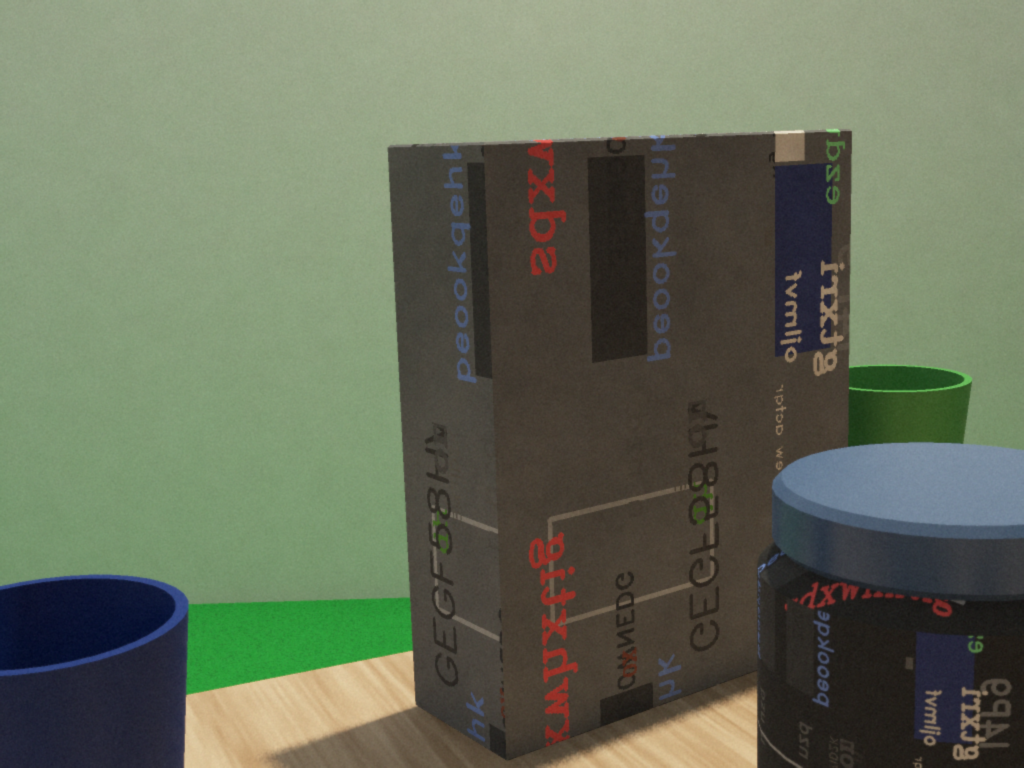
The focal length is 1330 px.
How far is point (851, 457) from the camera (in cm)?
30.7
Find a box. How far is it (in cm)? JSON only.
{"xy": [606, 409], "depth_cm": 44.8}
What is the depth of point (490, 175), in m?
0.41
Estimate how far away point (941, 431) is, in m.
0.55
